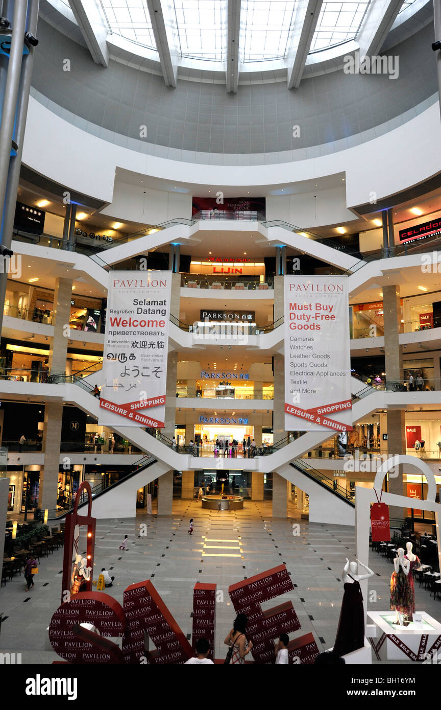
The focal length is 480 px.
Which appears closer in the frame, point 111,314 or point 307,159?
point 111,314

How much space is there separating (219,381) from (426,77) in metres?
19.7

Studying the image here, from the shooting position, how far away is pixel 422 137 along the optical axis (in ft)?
68.9

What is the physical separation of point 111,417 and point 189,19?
818 inches

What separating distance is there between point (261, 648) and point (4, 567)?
8.90 m

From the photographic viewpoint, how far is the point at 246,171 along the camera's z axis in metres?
26.6

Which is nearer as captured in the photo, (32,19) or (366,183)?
(32,19)

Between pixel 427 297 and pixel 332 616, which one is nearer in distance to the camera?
pixel 332 616

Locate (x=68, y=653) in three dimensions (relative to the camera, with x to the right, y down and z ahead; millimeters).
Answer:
(-2099, 4117, 6586)

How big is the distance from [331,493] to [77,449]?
12.6 metres

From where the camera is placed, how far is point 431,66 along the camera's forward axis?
2152cm

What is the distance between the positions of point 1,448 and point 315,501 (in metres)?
19.0

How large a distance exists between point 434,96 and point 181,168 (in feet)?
41.9

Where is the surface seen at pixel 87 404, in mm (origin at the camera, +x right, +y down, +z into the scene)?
(-5927, 2187, 21156)

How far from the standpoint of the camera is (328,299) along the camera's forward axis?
42.8 feet

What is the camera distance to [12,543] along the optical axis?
1496cm

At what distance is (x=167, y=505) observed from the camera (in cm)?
2427

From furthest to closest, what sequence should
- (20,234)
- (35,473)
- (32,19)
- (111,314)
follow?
(35,473), (20,234), (111,314), (32,19)

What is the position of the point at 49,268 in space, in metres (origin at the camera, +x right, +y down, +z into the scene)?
(-8.00, -4.04, 22.25)

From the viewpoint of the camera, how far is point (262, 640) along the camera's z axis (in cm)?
772

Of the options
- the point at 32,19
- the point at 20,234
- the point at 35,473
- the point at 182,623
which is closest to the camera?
the point at 32,19

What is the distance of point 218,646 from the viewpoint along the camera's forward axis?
8.98 metres

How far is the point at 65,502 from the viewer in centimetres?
2461
